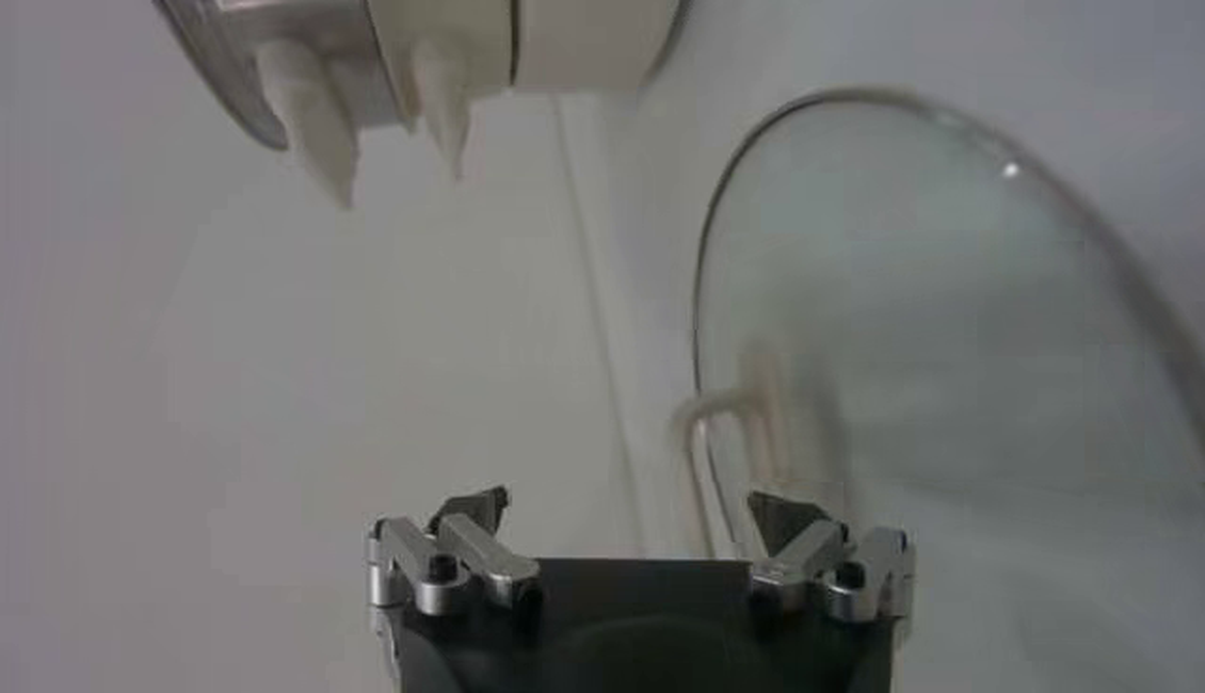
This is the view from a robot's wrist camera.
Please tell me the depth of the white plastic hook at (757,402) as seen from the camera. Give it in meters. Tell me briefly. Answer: The depth is 0.337 meters.
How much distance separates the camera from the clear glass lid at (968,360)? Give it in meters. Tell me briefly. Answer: 0.192 meters from the camera.
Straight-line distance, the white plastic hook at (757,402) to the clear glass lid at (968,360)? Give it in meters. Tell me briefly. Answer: About 0.150 meters, straight-line.
